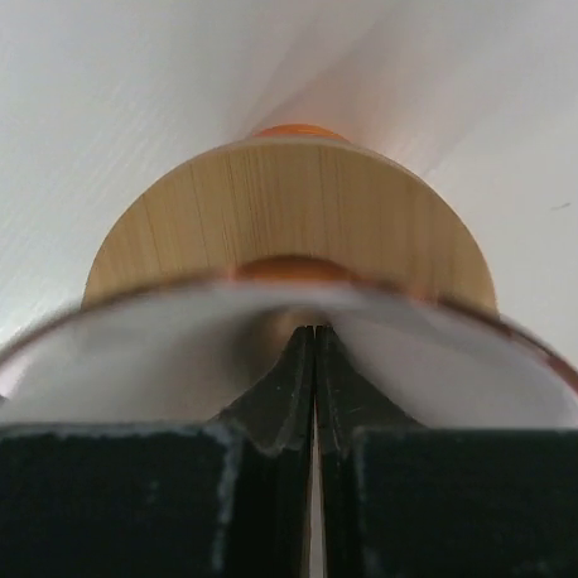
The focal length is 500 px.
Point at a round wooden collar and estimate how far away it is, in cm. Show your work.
Position in the image: (288, 206)
Opposite edges: (117, 219), (464, 225)
Span in the image = sqrt((464 - 117)**2 + (225 - 219)**2) = 347 px
Physical span ~ 9.5 cm
Distance from the camera = focal length * physical span / span in the image = 500 * 9.5 / 347 = 13.7 cm
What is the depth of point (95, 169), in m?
0.258
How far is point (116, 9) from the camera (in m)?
0.228
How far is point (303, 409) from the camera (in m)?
0.085
